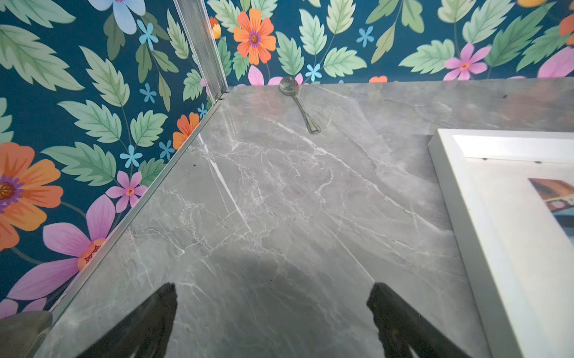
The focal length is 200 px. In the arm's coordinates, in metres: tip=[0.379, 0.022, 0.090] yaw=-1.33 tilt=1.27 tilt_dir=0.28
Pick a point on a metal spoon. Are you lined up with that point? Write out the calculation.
Metal spoon: pixel (300, 105)
Going straight down, the gripper lands at: (288, 334)
Error right in the image ≈ 0.041 m
Error up in the image ≈ 0.317 m
Image right, in the arm's axes = (cos(yaw), sin(yaw)) = (cos(-1.33), sin(-1.33)) = (0.238, -0.971)
Image up, in the arm's axes = (-sin(yaw), cos(yaw)) = (0.971, 0.238)
Move = error right × image right + error up × image up = 0.041 × (0.238, -0.971) + 0.317 × (0.971, 0.238) = (0.318, 0.036) m
Target = tip + move = (0.379, 0.022) + (0.318, 0.036) = (0.697, 0.058) m
Distance to move = √(0.318² + 0.036²) = 0.320 m
Lined up (within 0.02 m)? 0.320 ≥ 0.02, so no
